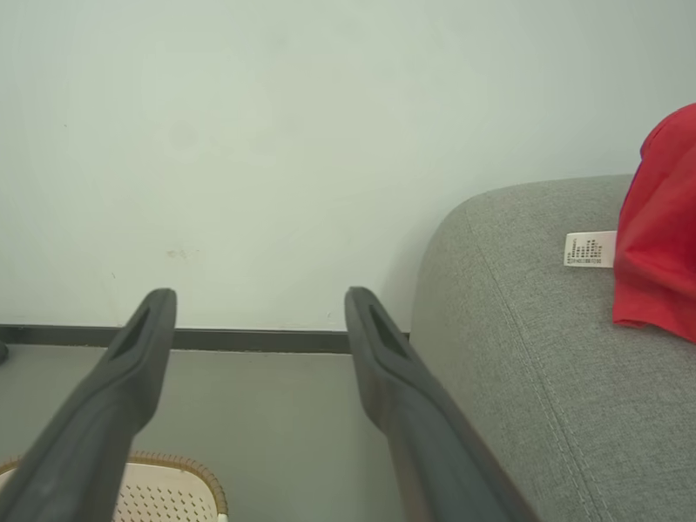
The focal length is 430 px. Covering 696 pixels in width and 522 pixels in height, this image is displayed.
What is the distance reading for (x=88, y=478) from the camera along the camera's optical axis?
58 mm

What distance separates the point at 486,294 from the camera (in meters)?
0.37

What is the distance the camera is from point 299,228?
2.006ft

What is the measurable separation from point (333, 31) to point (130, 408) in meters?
0.49

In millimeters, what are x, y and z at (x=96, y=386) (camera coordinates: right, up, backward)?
(-47, -24, -73)

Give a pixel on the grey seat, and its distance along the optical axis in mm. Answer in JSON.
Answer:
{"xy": [589, 413], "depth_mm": 249}

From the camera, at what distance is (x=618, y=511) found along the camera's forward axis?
209mm

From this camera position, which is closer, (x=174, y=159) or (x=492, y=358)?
(x=492, y=358)

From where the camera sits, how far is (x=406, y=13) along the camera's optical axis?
0.47m

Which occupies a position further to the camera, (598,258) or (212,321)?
(212,321)

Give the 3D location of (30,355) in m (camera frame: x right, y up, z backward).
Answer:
(-0.617, -0.182, -0.736)

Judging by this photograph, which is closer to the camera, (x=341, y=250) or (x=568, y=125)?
(x=568, y=125)

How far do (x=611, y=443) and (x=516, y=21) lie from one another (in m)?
0.41

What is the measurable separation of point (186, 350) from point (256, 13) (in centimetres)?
54.5

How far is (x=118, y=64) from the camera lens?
0.50m

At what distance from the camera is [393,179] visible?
56.7cm

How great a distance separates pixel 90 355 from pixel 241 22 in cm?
63.0

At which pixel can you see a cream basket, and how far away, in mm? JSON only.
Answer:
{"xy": [172, 500], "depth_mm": 433}

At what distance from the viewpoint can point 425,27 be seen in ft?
1.57
